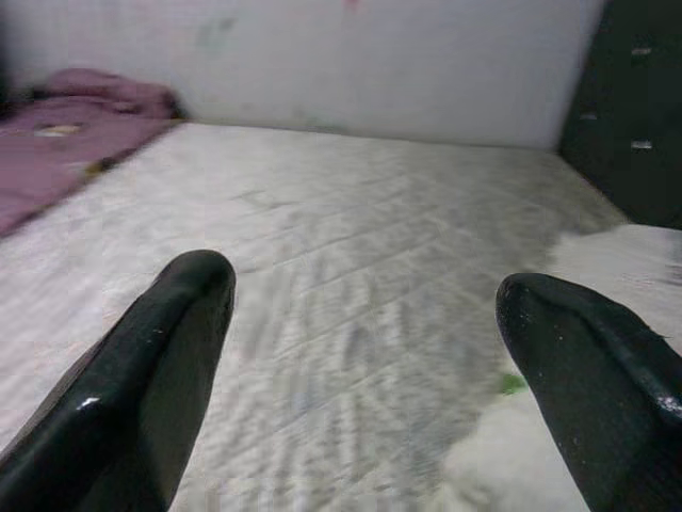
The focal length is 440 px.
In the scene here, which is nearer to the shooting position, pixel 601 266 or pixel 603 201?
pixel 601 266

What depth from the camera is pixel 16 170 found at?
3.226ft

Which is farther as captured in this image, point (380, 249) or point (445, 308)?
point (380, 249)

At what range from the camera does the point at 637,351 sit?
0.06 metres

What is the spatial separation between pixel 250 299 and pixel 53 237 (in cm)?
42.9

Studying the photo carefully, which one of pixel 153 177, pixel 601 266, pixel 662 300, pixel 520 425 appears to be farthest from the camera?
pixel 153 177

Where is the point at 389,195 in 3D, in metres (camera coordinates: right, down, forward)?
(0.113, -0.148, 1.056)

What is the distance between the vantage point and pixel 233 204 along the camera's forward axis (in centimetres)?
96.2

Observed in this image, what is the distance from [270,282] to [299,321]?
111 millimetres

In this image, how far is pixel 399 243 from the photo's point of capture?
86.8 cm

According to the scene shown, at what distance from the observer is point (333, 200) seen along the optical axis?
101.1cm

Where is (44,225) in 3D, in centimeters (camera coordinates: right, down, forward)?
(-58.9, -6.0, 84.3)

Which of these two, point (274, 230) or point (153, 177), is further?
point (153, 177)

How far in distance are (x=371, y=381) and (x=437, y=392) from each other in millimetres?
87

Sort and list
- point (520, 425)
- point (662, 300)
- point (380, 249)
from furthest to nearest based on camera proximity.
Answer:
point (380, 249) > point (662, 300) > point (520, 425)

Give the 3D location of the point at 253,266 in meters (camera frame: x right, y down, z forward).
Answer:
(-0.160, 0.018, 0.765)

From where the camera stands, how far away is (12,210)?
2.767 ft

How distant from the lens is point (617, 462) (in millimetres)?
65

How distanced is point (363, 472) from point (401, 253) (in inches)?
17.89

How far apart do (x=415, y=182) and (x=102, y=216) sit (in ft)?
2.42

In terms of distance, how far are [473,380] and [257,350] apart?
29.9 centimetres

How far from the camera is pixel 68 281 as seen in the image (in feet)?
2.30

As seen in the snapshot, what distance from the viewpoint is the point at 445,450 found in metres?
0.49
